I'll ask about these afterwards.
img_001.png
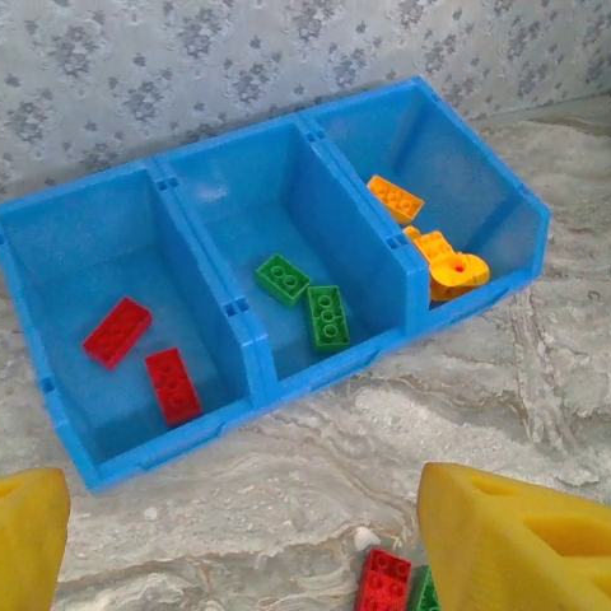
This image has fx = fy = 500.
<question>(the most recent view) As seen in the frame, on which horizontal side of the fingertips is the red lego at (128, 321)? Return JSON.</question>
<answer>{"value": "left"}</answer>
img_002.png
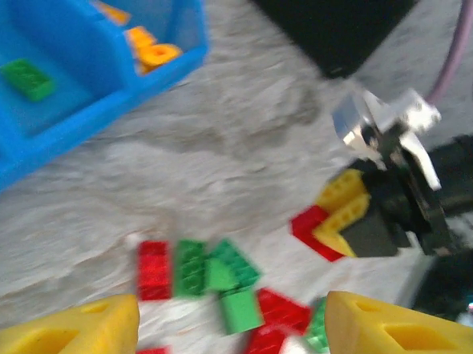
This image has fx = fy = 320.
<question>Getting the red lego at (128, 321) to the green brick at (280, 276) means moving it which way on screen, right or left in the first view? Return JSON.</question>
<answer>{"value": "right"}</answer>
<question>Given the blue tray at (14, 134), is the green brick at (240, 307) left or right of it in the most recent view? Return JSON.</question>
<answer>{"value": "right"}</answer>
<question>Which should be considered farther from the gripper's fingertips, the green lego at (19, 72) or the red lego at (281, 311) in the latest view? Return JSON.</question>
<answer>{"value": "green lego"}</answer>
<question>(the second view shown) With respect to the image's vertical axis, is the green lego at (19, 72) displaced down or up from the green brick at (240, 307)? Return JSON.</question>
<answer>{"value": "up"}</answer>
